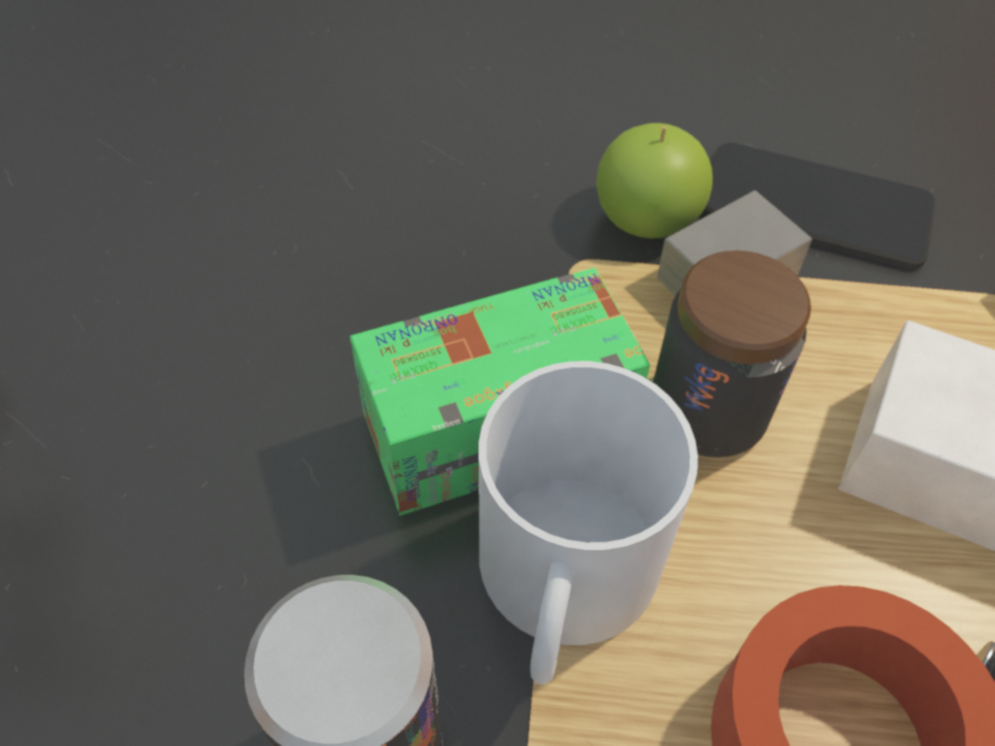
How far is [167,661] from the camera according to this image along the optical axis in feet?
1.54

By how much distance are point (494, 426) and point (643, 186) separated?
219 mm

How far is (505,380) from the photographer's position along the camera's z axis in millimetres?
475

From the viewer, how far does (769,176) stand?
651mm

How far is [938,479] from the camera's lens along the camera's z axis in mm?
482

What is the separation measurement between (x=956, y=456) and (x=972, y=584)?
0.240 feet

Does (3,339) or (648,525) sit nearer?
(648,525)

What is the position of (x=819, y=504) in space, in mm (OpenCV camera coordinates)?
(169, 69, 519)

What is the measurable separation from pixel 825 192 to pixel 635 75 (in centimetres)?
17.0

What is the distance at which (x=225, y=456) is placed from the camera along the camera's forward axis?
53.3 centimetres

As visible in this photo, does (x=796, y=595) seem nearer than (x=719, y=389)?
Yes

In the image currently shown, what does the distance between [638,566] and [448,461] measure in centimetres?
11.6

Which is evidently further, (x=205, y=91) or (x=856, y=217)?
(x=205, y=91)

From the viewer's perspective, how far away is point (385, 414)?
0.46 meters

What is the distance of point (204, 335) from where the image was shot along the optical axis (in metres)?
0.58

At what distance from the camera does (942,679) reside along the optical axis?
1.381ft

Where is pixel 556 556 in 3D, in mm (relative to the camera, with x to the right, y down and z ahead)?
(24, 74, 398)

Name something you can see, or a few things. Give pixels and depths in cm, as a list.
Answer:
- phone [830, 203]: 63.8 cm
- box [466, 369]: 47.8 cm
